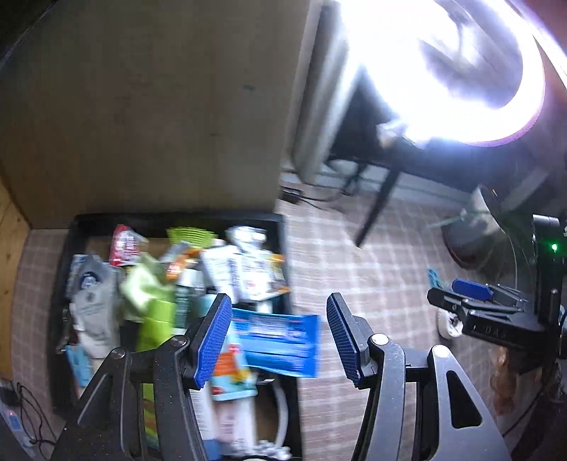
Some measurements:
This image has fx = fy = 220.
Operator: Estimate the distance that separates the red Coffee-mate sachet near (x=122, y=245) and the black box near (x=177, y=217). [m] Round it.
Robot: 0.09 m
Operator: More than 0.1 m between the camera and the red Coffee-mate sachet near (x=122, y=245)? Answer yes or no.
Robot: yes
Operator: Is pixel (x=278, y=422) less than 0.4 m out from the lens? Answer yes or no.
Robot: yes
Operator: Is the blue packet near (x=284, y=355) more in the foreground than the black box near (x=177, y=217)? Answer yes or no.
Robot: yes
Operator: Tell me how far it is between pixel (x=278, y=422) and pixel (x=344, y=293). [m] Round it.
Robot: 0.20 m
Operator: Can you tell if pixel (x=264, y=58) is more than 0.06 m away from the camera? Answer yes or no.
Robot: yes
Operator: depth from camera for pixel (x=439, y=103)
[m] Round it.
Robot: 0.19 m
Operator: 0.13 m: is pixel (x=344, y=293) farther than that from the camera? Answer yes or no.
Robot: yes
